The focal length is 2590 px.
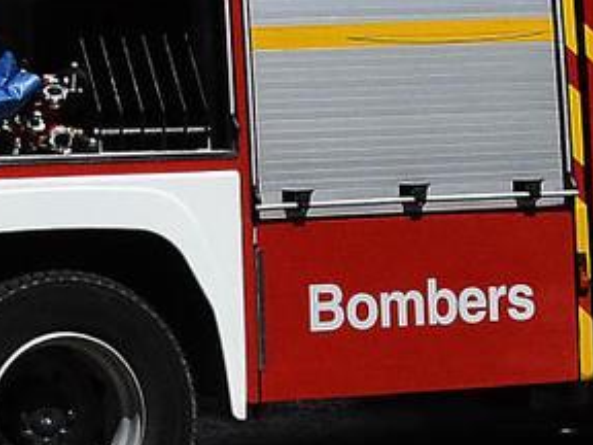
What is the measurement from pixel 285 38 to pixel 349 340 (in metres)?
0.95

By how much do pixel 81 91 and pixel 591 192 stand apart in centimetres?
169

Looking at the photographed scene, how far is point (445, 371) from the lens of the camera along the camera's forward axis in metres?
8.21

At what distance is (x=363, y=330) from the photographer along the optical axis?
26.4 ft

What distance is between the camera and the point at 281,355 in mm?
7938

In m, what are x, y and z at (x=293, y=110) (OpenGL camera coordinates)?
(-0.01, 0.34, -7.93)

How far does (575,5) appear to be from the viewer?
8.39 m

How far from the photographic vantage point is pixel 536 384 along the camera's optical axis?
8358mm

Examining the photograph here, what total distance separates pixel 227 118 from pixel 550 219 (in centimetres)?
114

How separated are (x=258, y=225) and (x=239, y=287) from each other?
0.20 meters

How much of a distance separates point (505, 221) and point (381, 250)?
0.44 meters

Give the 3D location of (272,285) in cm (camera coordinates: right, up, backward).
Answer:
(-7, -19, -790)

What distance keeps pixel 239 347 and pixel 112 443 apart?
49 cm

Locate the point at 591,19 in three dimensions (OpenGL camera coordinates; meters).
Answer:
(0.95, 0.65, -8.38)

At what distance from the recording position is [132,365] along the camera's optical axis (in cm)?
778

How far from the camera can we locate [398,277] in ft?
26.6

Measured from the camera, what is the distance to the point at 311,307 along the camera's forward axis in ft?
26.1

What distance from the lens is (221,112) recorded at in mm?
7933
